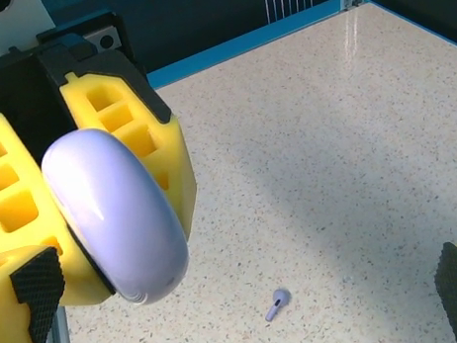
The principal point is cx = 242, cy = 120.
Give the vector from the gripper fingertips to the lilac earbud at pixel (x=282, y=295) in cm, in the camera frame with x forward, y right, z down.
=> (30.4, 3.9, 14.5)
